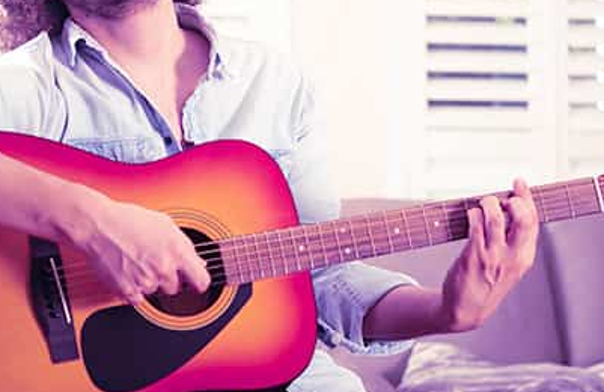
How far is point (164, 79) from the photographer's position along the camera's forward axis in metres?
1.83

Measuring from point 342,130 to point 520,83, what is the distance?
488 millimetres

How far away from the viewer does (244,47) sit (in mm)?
1862

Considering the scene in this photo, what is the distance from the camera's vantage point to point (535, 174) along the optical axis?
3.23 metres

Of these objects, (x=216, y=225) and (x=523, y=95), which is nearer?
(x=216, y=225)

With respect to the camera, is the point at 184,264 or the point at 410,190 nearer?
the point at 184,264

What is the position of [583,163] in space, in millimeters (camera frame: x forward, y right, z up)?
(3271, 746, 87)

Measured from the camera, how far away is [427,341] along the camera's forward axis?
2631 mm

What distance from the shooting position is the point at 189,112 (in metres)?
1.77

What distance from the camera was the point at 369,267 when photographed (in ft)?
6.02

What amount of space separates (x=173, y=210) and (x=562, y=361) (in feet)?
4.82

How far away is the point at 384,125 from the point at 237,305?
1.66 m

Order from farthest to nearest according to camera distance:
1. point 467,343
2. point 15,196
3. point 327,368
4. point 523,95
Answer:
point 523,95 → point 467,343 → point 327,368 → point 15,196

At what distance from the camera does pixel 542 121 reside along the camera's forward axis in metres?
3.22

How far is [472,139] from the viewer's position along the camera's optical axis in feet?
10.4

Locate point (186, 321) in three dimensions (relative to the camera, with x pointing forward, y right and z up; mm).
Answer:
(1531, -145, -157)

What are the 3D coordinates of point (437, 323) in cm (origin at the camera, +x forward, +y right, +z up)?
(166, 18, -17)

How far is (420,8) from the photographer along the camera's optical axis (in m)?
3.12

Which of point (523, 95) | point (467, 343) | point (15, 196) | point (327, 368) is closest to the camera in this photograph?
point (15, 196)

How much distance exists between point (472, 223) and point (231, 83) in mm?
437

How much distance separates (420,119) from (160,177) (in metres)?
1.62

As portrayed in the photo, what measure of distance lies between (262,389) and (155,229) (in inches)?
10.3

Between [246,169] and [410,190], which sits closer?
[246,169]
